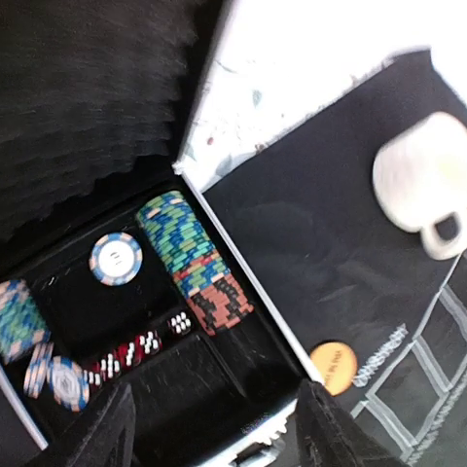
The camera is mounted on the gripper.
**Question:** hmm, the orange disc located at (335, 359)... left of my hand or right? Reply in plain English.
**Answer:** Right, as far as I can tell.

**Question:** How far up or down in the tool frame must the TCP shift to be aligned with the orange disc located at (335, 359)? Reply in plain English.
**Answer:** It's 13.1 cm down in the gripper's frame.

